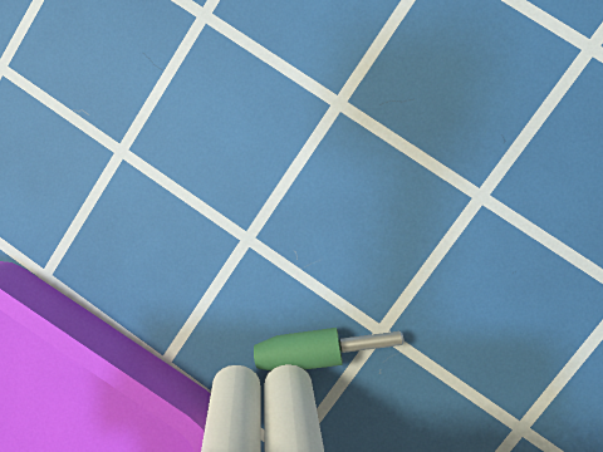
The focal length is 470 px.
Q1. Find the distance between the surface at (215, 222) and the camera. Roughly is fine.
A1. Estimated at 144 millimeters.

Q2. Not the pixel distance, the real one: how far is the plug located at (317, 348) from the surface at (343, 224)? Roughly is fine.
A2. Around 37 millimeters, point to point.

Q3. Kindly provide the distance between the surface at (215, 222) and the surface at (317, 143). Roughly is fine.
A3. Looks like 39 millimeters.

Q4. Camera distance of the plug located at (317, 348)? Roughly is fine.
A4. 134 millimeters.

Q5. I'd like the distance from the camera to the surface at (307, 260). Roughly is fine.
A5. It's about 143 millimeters away.

